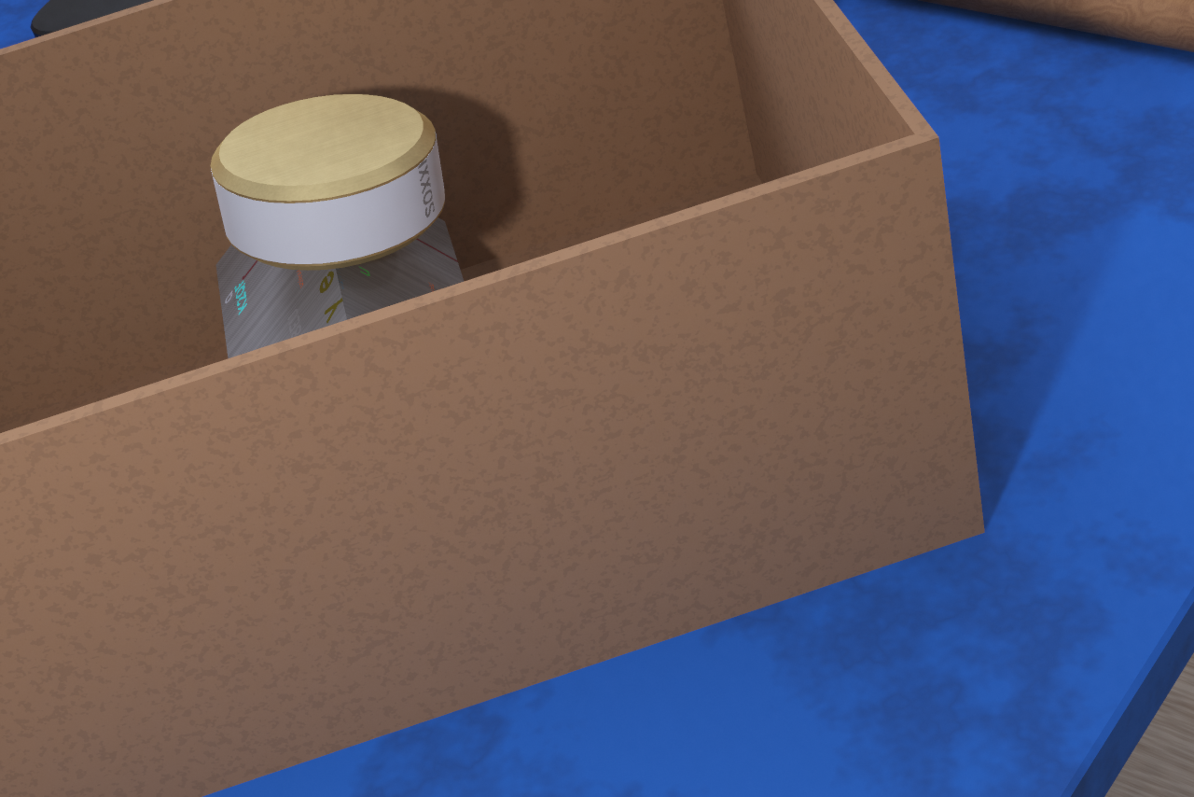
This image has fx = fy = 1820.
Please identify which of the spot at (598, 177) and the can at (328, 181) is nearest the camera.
the can at (328, 181)

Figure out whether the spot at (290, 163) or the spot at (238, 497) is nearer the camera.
the spot at (238, 497)

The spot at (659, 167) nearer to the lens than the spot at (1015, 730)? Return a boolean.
false

